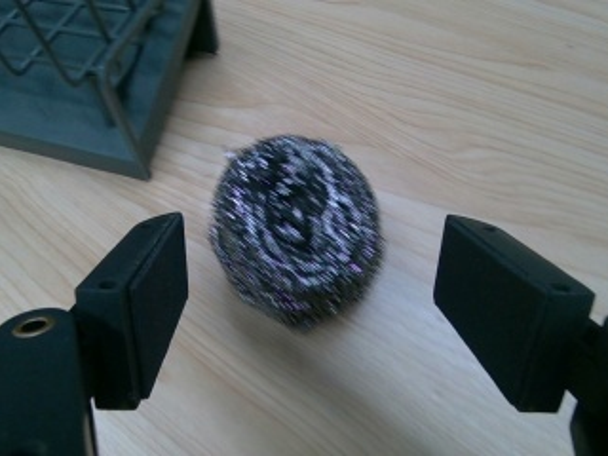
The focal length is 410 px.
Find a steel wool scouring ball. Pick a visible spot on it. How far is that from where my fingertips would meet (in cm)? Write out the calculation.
Where the fingertips would meet: at (311, 251), depth ≈ 11.2 cm
Steel wool scouring ball: at (295, 230), depth ≈ 13.6 cm
Ahead = object depth − fingertip depth = 13.6 − 11.2 = 2.4 cm
Right of the fingertips ≈ -0.3 cm
Down from the fingertips ≈ -0.5 cm
Total distance = √(ahead² + right² + down²) = √(2.4² + (-0.3)² + (-0.5)²) = 2.5 cm
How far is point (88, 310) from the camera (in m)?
0.067
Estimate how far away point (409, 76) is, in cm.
21.8
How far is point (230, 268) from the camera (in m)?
0.140
